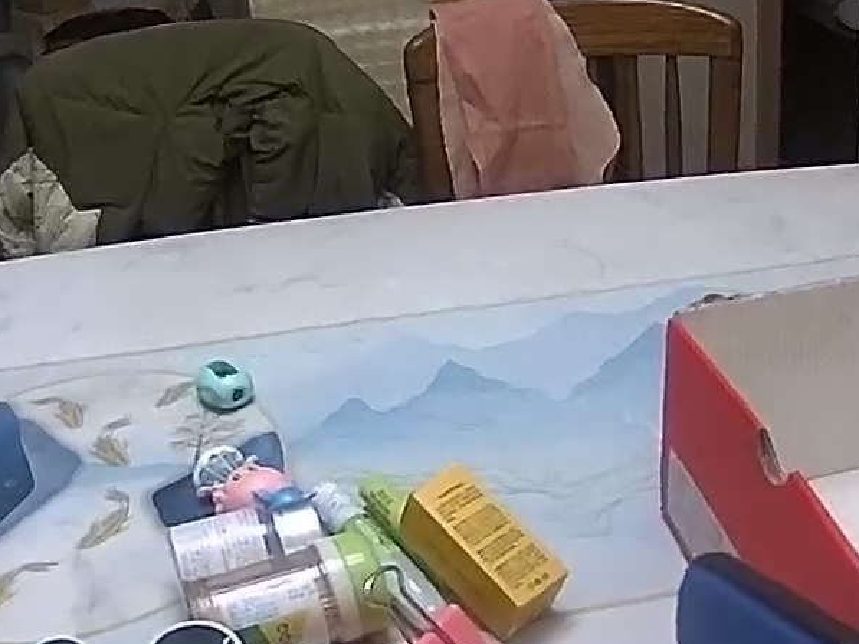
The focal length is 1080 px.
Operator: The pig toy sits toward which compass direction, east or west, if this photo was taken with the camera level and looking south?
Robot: east
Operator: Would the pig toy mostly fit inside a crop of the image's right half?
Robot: no
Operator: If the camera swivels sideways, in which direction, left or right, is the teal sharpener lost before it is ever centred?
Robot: right
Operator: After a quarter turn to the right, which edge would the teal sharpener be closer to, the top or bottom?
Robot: top
